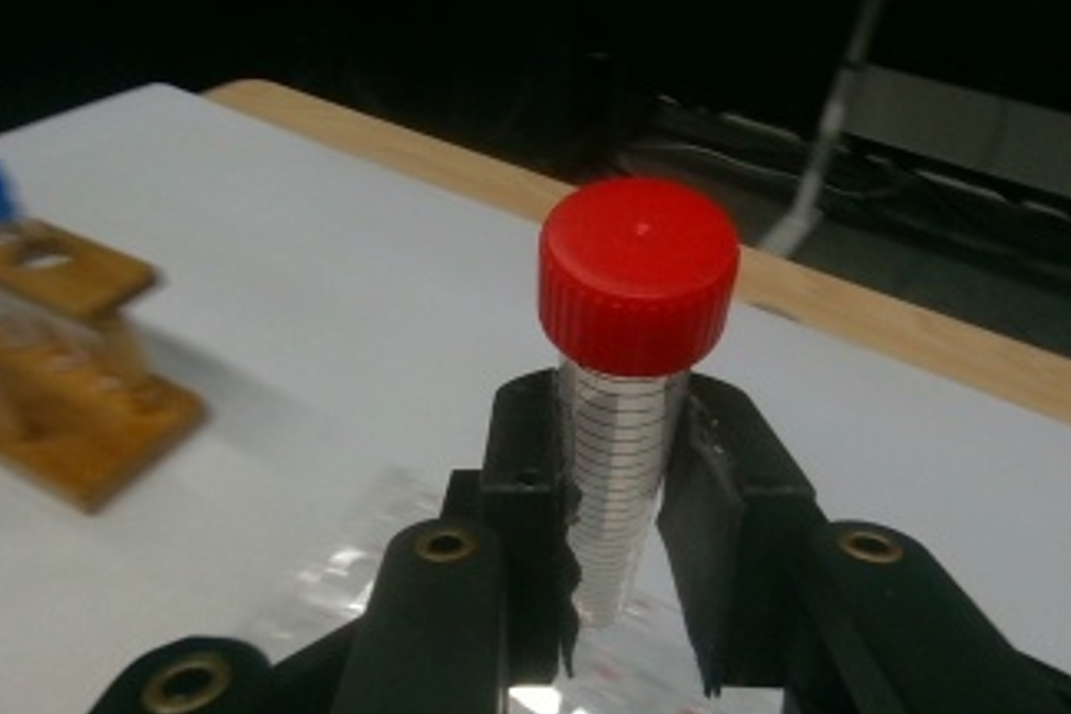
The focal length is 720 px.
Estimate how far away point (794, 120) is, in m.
2.051
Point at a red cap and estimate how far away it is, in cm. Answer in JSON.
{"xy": [639, 246], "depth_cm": 5.9}
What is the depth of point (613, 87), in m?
1.645
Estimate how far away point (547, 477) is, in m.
0.076
